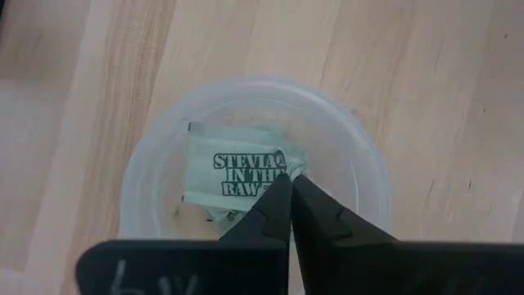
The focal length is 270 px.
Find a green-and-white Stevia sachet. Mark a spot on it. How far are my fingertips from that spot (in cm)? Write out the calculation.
Where the fingertips would meet: pixel (287, 192), depth: about 10.9 cm
Green-and-white Stevia sachet: pixel (239, 156), depth: about 11.0 cm
Forward = object depth - fingertip depth = 11.0 - 10.9 = 0.1 cm
Right of the fingertips: about -2.0 cm
Down from the fingertips: about -1.5 cm
Distance = sqrt(forward^2 + right^2 + down^2) = sqrt(0.1^2 + (-2.0)^2 + (-1.5)^2) = 2.5 cm
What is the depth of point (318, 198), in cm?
8.2
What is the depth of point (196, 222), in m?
0.153
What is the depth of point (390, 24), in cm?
16.0
